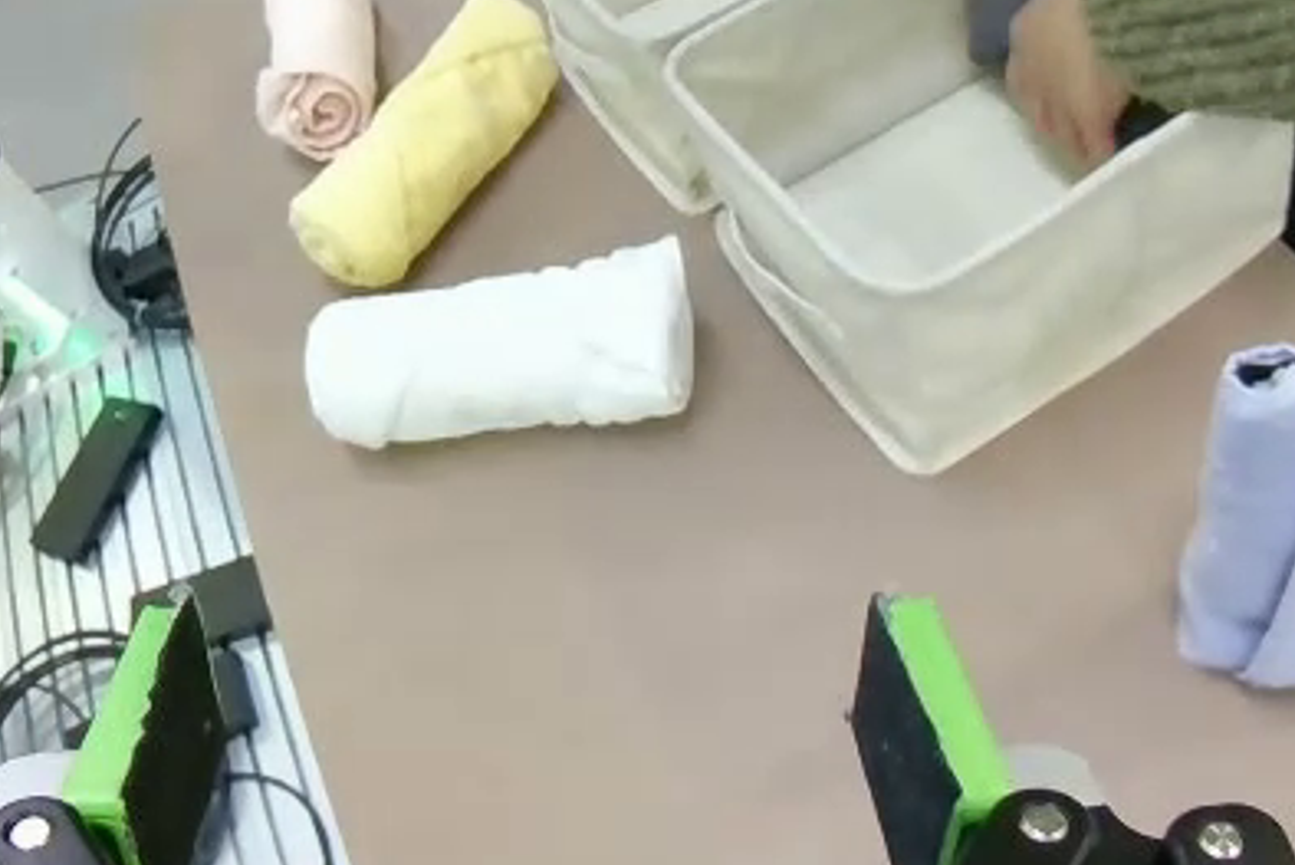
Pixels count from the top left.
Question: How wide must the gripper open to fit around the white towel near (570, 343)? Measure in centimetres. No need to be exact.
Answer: 8 centimetres

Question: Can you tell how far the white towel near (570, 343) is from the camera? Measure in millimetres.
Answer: 608 millimetres

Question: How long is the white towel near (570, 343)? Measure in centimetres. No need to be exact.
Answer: 21 centimetres

